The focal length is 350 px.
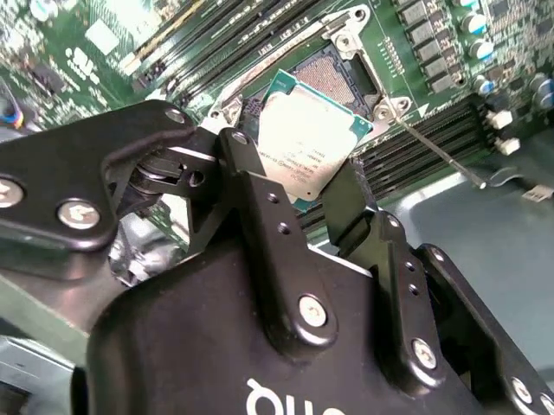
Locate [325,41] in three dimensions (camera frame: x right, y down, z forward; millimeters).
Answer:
(26, -87, 179)

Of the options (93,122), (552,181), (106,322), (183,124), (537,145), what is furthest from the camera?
(537,145)

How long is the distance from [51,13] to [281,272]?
0.19 meters

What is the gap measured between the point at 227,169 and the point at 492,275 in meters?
0.15

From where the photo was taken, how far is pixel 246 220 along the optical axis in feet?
0.28

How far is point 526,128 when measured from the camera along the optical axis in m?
0.21

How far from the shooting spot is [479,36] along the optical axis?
0.585 feet

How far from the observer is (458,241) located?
0.20 m

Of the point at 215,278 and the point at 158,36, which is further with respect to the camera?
the point at 158,36

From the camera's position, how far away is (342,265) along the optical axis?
9.5 centimetres

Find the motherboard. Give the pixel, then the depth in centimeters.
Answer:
[407, 61], 18.7 centimeters

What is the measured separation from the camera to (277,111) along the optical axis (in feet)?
0.46

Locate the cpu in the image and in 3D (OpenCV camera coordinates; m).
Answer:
(307,143), at (0.014, -0.027, 0.149)

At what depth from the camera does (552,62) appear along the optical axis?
7.34 inches

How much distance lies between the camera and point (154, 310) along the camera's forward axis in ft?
0.19

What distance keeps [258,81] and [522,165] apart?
0.543 feet

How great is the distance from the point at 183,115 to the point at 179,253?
8.10 inches

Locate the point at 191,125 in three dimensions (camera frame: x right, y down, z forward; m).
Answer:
(-0.026, -0.026, 0.109)

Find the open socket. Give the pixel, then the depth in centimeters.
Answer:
[337,76], 18.7 centimeters

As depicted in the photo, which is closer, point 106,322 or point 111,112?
point 106,322
